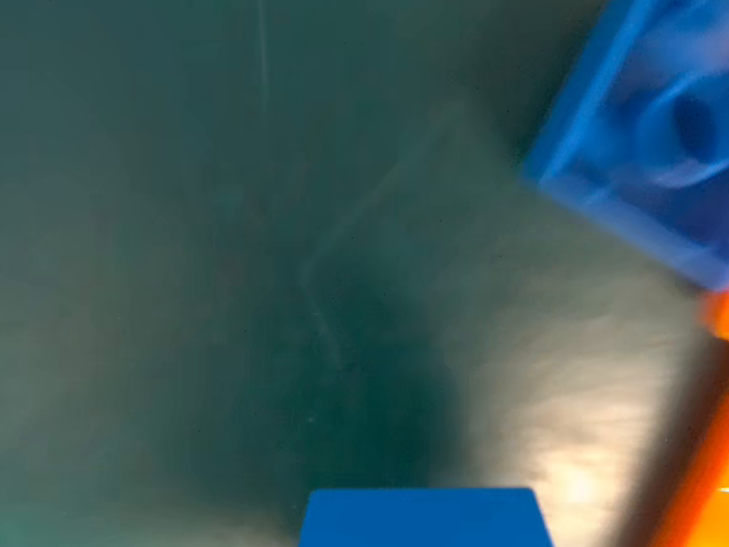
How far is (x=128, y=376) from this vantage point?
121 millimetres

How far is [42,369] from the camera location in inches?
4.80

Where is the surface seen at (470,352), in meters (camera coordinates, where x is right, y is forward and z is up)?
(0.020, 0.117, -0.014)

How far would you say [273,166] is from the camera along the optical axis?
11.2 cm

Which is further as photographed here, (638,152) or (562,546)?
(562,546)

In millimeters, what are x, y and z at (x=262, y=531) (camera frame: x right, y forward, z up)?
(-19, 126, -46)

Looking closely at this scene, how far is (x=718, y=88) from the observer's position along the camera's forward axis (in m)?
0.088

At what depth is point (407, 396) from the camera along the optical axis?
0.390ft

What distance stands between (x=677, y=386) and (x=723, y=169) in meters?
0.042

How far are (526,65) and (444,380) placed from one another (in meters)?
0.054

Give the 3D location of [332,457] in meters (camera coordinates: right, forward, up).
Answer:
(-0.005, 0.122, -0.032)

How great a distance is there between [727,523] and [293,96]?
10.3cm

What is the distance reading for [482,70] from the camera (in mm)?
106

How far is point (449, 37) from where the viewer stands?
10.5 cm

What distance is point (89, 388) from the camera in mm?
122

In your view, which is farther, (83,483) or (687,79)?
(83,483)

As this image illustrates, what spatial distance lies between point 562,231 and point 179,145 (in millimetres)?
67

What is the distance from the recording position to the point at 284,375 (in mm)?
119

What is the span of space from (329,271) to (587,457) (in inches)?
2.30

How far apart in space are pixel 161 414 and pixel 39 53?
0.061m
